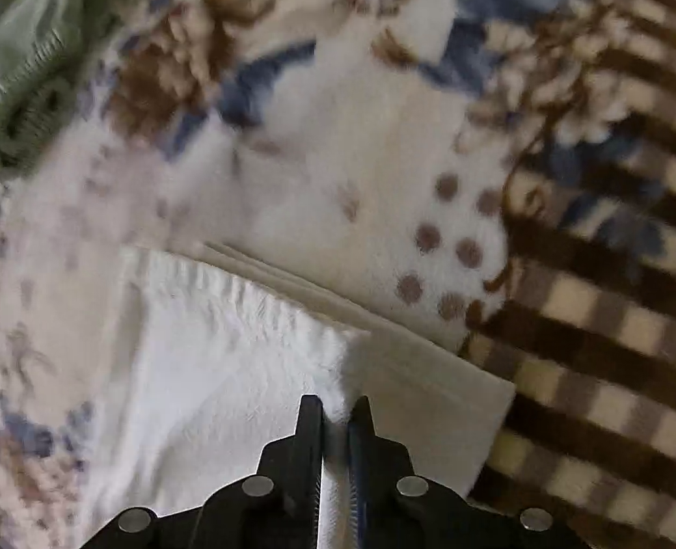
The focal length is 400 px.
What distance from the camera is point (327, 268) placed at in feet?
0.562

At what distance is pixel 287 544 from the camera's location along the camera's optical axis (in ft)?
0.205

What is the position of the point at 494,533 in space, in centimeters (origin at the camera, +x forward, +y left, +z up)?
(5.9, -3.0, -4.8)

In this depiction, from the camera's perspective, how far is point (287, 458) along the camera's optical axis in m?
0.090

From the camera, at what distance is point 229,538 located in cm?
5.8

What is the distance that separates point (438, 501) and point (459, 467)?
2.97 inches

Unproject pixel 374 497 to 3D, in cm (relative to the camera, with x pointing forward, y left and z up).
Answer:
(7.5, -0.8, -4.7)

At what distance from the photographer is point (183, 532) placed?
6.4 cm

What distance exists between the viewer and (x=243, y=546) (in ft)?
0.192

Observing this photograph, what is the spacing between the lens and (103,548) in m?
0.053

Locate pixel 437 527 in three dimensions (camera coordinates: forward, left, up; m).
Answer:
(0.062, -0.019, -0.047)

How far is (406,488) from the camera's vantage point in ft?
0.243

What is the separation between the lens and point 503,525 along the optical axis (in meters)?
0.061
